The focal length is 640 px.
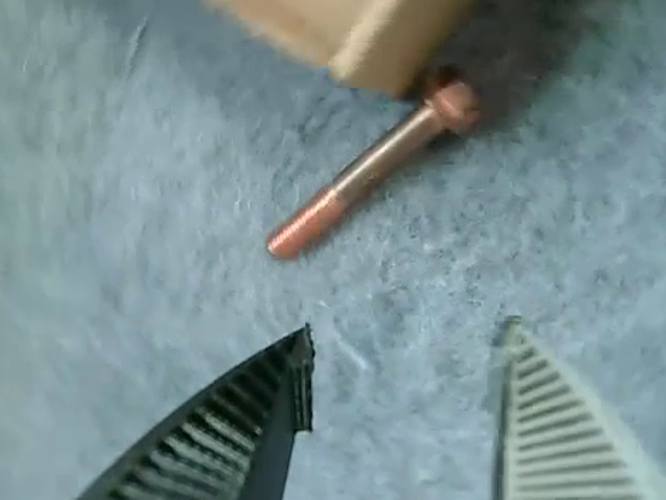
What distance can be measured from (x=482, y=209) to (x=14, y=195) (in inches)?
6.54

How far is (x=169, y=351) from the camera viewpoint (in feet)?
0.71

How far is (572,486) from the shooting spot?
0.271ft

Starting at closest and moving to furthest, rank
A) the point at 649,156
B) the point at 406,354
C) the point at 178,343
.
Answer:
the point at 649,156 → the point at 406,354 → the point at 178,343

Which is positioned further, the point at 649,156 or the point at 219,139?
the point at 219,139

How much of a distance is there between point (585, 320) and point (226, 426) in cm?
10.6

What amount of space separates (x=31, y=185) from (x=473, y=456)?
17.4 centimetres

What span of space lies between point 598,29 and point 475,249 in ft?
0.21

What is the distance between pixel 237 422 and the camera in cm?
10.2

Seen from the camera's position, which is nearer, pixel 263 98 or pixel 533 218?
pixel 533 218

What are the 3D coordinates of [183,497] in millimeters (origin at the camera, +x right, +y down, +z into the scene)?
(-20, 33, 86)

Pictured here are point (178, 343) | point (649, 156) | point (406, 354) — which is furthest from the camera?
point (178, 343)

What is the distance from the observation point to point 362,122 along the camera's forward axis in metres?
0.18

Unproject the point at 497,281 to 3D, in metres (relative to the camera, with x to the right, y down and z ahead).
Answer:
(0.045, 0.009, 0.174)

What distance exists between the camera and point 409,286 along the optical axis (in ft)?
0.60

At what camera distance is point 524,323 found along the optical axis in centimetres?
17.2

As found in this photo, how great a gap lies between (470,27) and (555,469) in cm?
12.1

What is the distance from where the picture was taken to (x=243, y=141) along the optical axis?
7.75 inches

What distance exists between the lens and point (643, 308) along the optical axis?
0.16m

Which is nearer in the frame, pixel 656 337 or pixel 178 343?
pixel 656 337

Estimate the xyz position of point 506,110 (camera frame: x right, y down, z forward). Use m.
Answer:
(0.046, -0.037, 0.167)

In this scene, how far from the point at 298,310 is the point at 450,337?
0.155 feet

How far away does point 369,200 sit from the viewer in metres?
0.18
